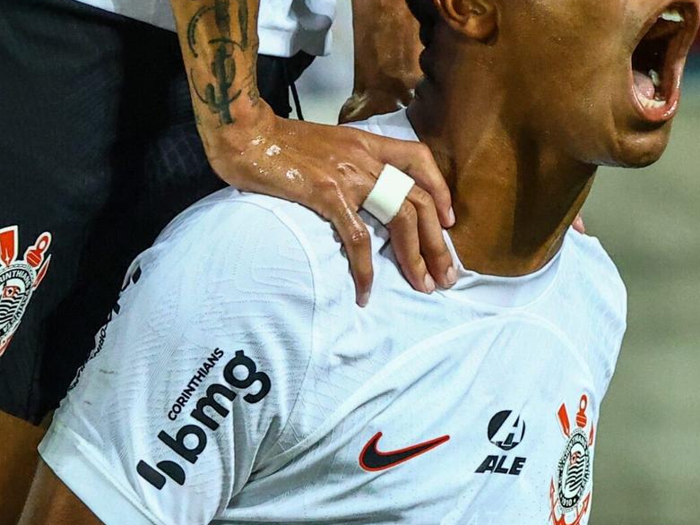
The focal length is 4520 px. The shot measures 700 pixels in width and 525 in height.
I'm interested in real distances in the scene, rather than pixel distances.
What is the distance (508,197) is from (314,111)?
6203mm

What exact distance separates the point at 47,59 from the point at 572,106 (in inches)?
27.0

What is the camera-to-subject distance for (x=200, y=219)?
4.97m

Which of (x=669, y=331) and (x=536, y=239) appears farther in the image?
(x=669, y=331)

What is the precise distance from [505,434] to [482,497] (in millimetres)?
77

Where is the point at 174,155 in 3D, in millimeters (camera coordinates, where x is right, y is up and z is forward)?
(-215, 131, 5523)

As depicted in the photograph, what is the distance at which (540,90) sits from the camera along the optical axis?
197 inches

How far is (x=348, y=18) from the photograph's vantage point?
751cm

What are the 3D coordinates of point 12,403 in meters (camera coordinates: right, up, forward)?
(-0.41, -0.17, 5.43)

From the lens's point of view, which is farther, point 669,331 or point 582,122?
point 669,331

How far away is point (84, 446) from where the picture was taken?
4.77 meters

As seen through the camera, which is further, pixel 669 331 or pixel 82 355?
pixel 669 331

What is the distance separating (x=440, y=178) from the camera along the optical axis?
5.06 meters

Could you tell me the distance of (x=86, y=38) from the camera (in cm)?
535

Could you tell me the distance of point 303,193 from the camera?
4.92 meters

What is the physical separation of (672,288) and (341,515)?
282 inches

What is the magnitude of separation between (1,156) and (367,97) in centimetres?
83

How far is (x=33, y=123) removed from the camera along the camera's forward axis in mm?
5249

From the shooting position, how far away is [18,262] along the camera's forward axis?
528 cm

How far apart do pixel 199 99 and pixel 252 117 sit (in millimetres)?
67

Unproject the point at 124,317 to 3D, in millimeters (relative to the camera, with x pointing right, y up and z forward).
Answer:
(-247, -60, 4952)
